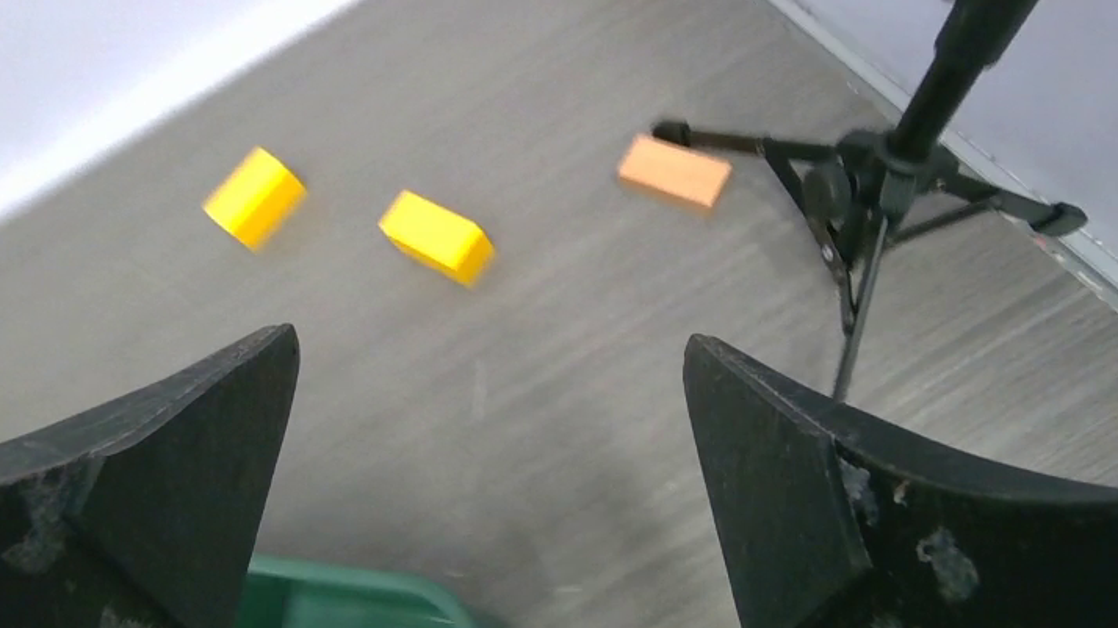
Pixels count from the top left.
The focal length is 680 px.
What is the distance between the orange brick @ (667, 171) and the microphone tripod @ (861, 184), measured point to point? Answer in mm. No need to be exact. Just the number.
102

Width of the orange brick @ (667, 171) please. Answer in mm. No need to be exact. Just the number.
27

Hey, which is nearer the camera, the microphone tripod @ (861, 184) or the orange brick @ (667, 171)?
microphone tripod

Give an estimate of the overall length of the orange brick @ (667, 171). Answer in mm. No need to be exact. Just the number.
50

